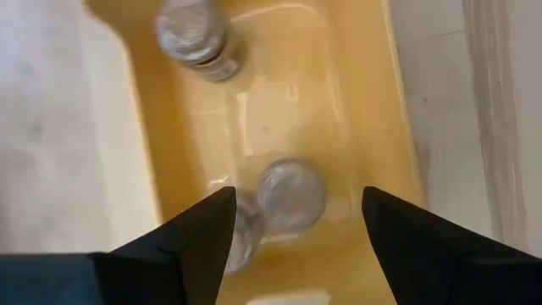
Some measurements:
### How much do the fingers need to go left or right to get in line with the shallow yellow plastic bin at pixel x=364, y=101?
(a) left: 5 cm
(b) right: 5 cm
b

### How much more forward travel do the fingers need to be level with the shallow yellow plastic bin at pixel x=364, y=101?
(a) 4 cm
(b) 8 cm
b

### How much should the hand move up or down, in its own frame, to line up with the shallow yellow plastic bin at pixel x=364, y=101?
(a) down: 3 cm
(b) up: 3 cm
b

